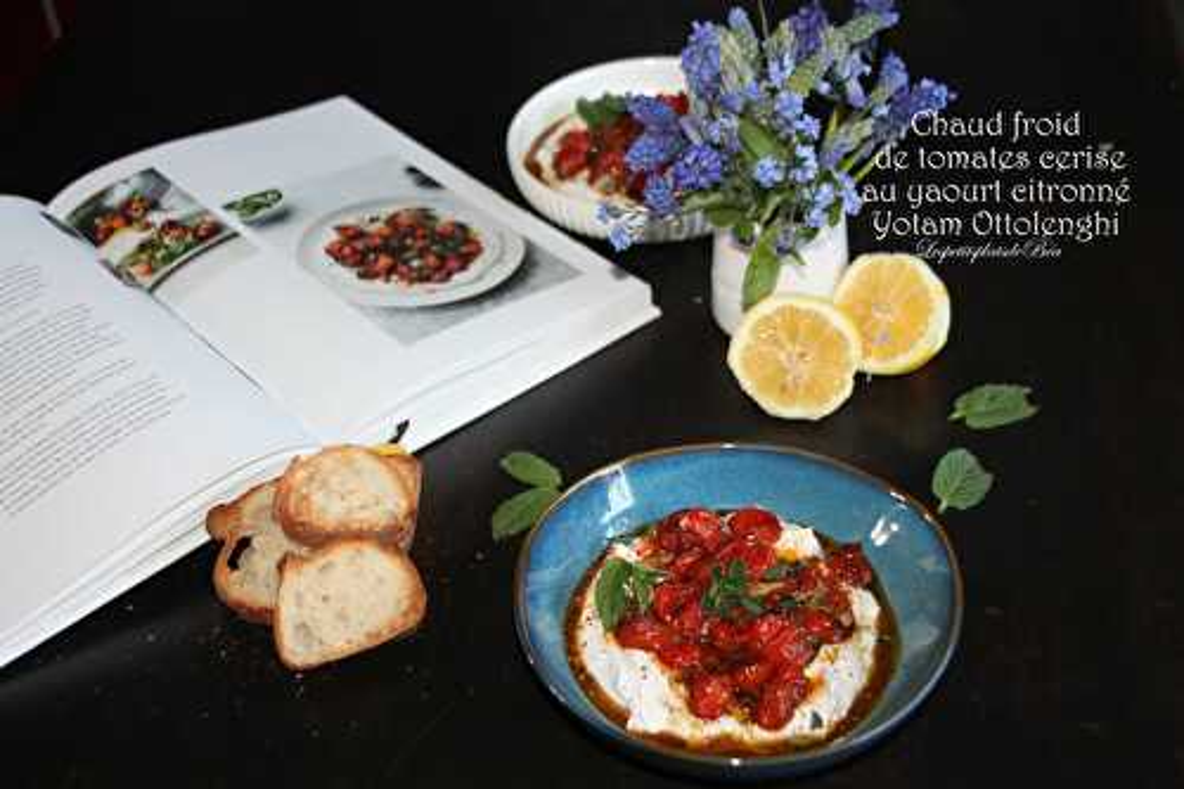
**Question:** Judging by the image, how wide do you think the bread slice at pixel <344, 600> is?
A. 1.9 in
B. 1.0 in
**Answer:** A. 1.9 in

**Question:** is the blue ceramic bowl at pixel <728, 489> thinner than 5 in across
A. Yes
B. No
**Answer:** B. No

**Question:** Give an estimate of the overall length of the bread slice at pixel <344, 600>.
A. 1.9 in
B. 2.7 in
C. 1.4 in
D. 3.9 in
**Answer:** B. 2.7 in

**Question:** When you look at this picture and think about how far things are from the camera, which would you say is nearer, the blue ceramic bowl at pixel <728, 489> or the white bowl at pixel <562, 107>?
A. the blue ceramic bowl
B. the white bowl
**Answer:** A. the blue ceramic bowl

